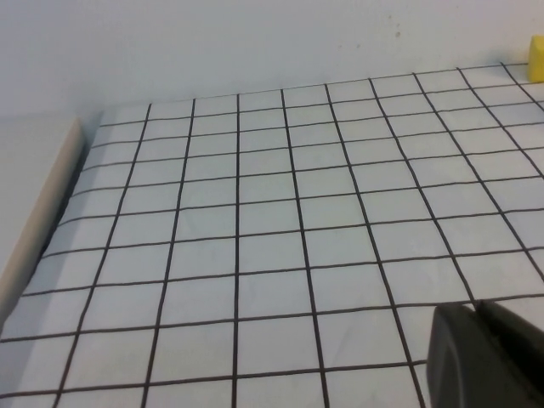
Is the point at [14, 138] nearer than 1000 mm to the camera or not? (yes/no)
yes

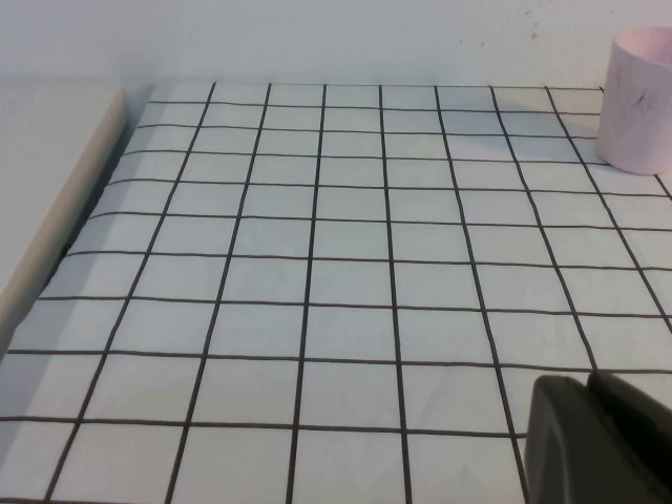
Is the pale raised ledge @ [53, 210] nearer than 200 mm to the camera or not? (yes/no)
no

